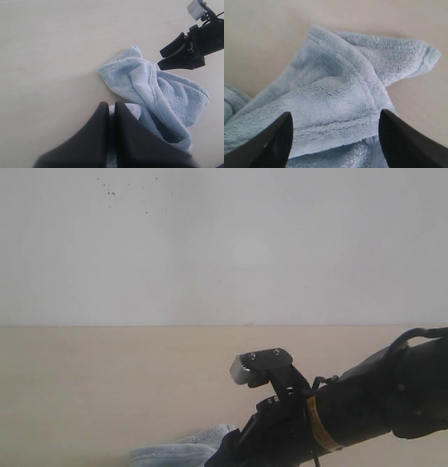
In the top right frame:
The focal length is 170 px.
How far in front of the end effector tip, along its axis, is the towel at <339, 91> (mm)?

60

